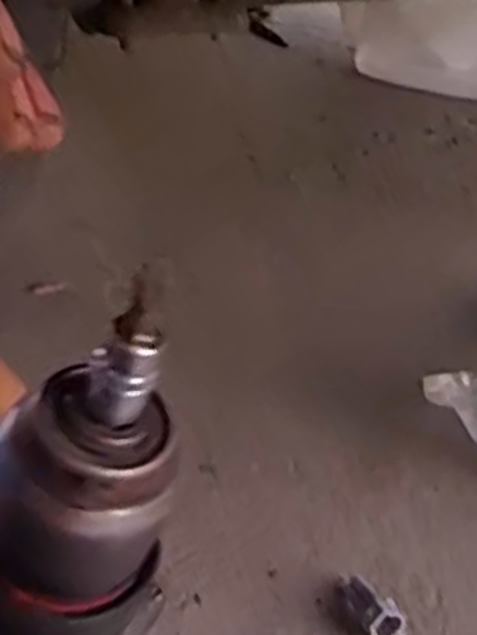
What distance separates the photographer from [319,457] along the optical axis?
548 mm

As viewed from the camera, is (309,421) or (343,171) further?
(343,171)

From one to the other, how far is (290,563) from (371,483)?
0.255 feet

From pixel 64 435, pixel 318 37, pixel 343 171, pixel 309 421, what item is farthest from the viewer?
pixel 318 37

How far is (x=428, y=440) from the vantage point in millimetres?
574

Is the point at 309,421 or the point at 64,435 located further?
the point at 309,421

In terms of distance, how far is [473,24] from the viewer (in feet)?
3.871

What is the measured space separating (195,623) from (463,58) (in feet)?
3.057

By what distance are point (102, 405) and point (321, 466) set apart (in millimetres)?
379

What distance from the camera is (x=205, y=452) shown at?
56.1 centimetres

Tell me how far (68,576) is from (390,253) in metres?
0.620

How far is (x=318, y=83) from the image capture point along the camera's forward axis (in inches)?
47.16

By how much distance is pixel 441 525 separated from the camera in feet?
1.687

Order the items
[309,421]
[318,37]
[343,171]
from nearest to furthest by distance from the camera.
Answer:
[309,421] → [343,171] → [318,37]

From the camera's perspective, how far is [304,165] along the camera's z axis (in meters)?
0.953

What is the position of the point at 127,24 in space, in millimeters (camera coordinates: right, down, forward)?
(-82, -216, 731)

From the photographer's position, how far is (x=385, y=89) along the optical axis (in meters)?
1.192

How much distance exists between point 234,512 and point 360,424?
0.347 ft

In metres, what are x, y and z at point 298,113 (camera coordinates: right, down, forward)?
(0.069, -0.229, 1.095)

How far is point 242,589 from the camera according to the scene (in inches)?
18.57

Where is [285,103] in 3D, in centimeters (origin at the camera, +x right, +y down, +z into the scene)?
(5.5, -24.5, 111.7)

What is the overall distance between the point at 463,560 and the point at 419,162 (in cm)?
55.7
